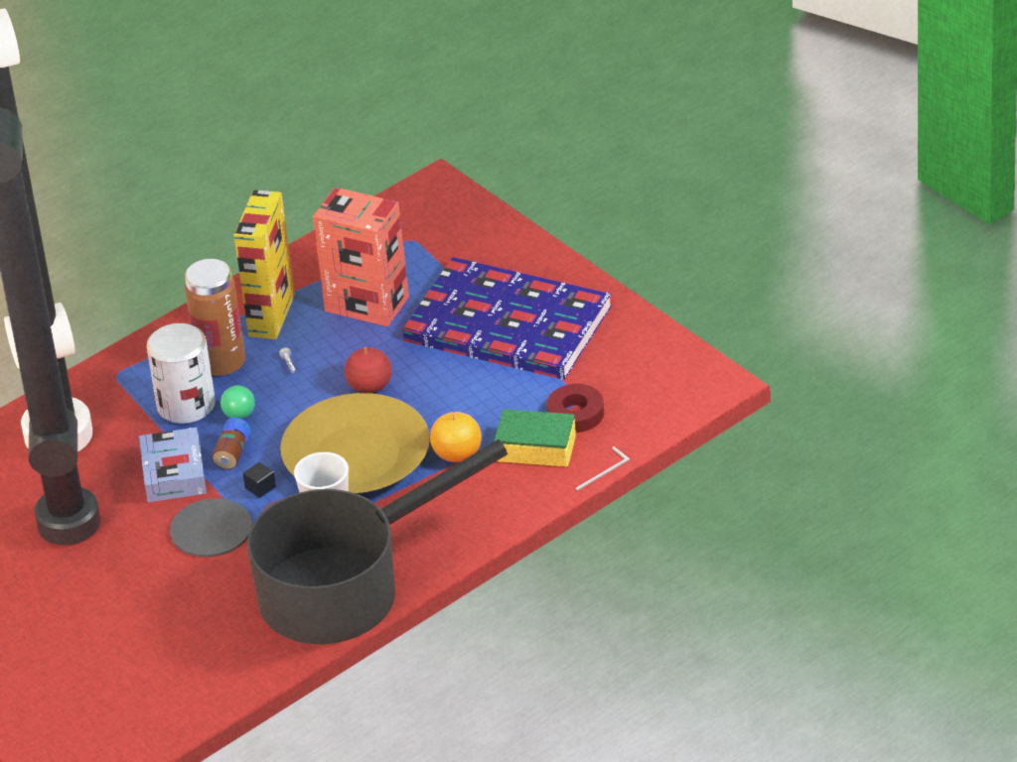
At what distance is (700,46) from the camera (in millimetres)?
6715

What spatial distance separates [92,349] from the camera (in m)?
6.233

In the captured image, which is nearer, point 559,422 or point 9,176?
point 9,176

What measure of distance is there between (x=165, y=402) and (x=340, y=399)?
0.219 m

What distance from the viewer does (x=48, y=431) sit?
4820 millimetres

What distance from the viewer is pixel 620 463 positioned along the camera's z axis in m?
4.964

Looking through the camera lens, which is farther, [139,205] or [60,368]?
[139,205]

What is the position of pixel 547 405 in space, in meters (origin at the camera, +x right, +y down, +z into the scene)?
(0.049, 0.030, 5.031)

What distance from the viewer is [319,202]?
6.469m

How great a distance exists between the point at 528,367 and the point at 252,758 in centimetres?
79.5

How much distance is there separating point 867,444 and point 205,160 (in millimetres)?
1278

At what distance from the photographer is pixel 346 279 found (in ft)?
16.963

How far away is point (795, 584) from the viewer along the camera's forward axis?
574.0cm

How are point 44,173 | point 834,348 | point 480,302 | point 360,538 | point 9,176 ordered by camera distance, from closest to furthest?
point 9,176 → point 360,538 → point 480,302 → point 834,348 → point 44,173

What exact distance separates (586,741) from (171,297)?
118.3 centimetres

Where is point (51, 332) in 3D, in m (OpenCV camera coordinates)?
(-0.537, -0.057, 4.746)

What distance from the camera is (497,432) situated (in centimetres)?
497.3
